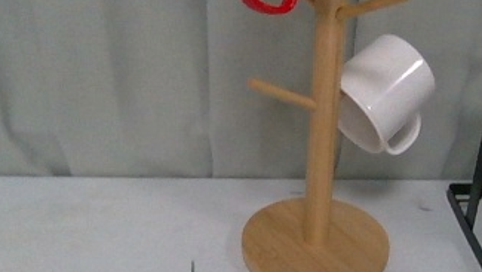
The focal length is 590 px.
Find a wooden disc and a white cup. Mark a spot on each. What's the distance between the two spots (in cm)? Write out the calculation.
Wooden disc: pixel (350, 262), depth ≈ 48.4 cm
White cup: pixel (386, 79), depth ≈ 44.0 cm
Difference across the image ≈ 14.3 cm
Depth difference = 48.4 - 44.0 = 4.4 cm
Total distance = sqrt(difference across the image^2 + depth difference^2) = sqrt(14.3^2 + 4.4^2) = 15.0 cm
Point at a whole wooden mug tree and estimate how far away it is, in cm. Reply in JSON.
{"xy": [310, 243], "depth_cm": 49.9}
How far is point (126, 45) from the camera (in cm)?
50.3
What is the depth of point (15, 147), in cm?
57.7
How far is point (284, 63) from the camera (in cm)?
51.2
